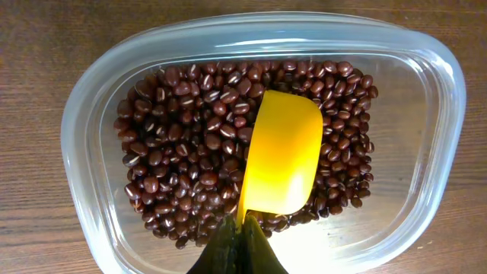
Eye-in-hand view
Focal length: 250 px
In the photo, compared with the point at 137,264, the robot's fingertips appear higher.
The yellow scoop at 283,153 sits 3.3 cm from the gripper's fingertips.
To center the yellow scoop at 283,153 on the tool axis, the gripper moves 1.7 cm right and 2.3 cm up.
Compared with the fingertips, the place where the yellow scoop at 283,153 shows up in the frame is higher.
